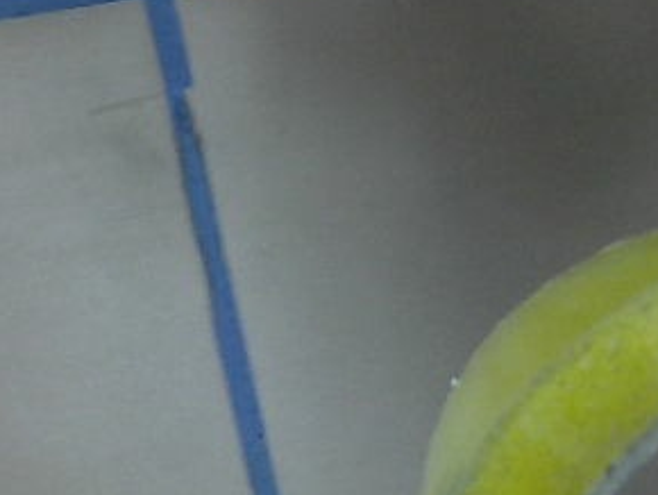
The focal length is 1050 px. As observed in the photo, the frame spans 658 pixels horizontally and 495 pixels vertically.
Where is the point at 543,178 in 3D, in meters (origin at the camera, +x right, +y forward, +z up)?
(0.077, 0.374, 0.025)

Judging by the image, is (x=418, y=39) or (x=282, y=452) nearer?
(x=418, y=39)

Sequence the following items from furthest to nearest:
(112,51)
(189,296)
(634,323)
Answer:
(189,296) → (112,51) → (634,323)

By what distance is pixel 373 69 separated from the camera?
357 mm

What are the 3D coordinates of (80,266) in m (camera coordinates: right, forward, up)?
(-0.085, 0.369, -0.007)

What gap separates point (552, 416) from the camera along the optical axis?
134 mm

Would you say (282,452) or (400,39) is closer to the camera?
(400,39)

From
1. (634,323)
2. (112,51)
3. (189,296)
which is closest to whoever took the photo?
(634,323)

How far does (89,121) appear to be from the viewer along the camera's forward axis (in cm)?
35.5

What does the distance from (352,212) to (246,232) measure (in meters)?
0.04

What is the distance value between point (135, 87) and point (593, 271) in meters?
0.22

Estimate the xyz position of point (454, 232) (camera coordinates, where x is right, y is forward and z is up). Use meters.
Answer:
(0.046, 0.378, 0.005)

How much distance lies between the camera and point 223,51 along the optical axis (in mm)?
351

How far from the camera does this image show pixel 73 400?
1.261ft

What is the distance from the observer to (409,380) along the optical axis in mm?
394

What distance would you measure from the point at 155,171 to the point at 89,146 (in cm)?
2.3

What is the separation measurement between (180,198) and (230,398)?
7.7 cm

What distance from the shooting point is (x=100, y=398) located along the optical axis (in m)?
0.39

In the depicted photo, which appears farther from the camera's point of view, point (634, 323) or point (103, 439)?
point (103, 439)

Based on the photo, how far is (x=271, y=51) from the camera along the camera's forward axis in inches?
13.88

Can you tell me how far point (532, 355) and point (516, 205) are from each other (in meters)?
0.23

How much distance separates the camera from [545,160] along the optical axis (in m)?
0.37

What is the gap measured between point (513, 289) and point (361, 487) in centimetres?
9.6
